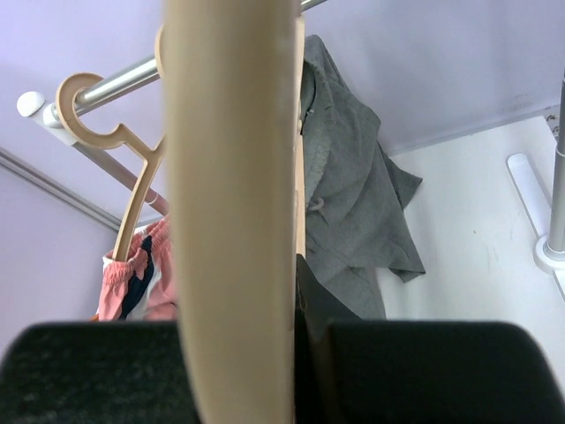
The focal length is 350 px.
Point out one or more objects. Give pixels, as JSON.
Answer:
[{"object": "bare pale wooden hanger", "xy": [229, 177]}]

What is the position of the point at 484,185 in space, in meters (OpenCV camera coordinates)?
(0.349, -0.054, 0.604)

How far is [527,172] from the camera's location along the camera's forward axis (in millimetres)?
562

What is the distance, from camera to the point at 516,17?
505 millimetres

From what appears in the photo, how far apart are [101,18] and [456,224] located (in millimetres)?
675

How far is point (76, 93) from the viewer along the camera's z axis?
0.343 m

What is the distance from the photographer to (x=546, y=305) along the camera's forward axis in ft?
1.557

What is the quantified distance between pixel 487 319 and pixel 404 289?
12.6cm

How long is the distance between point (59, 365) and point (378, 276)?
2.011ft

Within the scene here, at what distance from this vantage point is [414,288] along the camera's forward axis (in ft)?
1.872

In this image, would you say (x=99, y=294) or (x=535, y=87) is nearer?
(x=535, y=87)

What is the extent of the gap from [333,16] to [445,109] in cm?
28.4

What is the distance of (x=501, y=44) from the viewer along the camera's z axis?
54.0cm

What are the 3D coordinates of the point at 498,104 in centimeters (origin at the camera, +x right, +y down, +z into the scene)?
(39.5, -20.7, 63.6)

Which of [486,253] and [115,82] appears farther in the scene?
[486,253]

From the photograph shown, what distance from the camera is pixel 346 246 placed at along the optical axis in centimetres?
49.8

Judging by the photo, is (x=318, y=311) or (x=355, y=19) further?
(x=355, y=19)

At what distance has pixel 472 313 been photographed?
0.512 meters
